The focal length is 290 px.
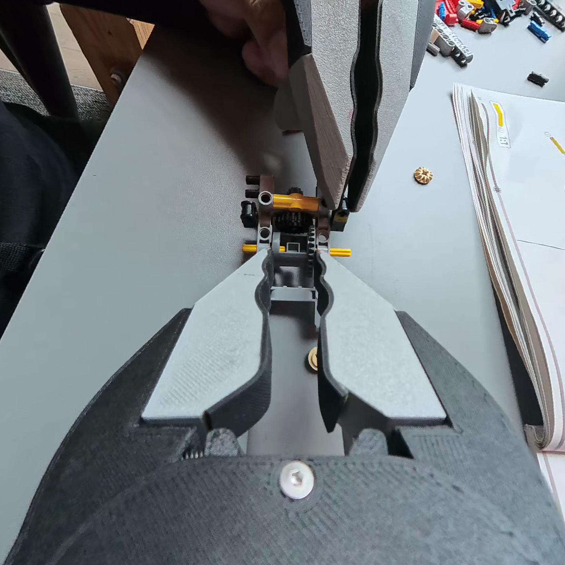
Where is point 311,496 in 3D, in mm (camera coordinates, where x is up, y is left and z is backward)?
(-36, -5, -48)

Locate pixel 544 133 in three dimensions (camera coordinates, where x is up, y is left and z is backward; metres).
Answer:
(0.119, -0.212, -0.221)

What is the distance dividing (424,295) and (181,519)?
166 millimetres

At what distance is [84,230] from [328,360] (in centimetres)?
16.2

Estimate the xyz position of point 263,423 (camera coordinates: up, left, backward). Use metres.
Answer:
(-0.070, 0.008, -0.144)

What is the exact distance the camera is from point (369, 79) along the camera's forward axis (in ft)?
0.448

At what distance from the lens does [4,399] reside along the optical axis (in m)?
0.140

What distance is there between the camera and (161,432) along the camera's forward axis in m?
0.062

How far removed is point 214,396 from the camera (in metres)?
0.069

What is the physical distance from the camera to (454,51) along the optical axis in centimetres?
24.2

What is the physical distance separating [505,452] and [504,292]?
0.149 meters

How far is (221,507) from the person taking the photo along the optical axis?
4.7cm

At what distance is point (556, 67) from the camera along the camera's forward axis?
0.835 feet

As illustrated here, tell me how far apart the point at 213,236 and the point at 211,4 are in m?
0.154

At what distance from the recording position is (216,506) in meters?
0.047

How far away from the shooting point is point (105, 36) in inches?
31.23

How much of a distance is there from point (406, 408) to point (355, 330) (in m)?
0.026

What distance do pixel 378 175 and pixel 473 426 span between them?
0.177 m
